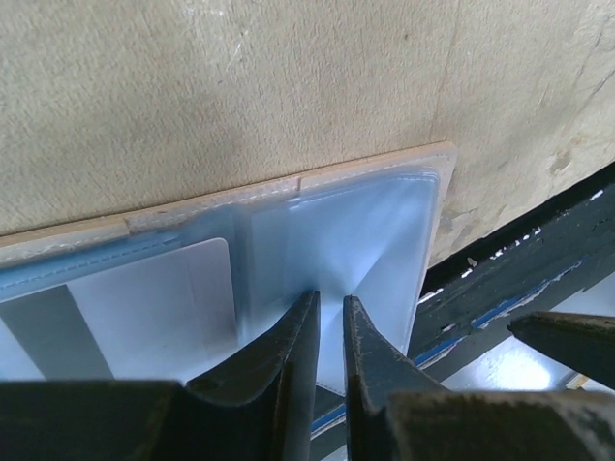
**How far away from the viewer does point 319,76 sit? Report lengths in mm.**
99

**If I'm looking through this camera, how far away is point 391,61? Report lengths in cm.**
10.5

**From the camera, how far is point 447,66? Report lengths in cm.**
11.4

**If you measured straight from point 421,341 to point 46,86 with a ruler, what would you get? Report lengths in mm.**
200

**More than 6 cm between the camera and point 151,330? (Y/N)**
Y

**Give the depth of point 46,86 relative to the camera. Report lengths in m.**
0.078

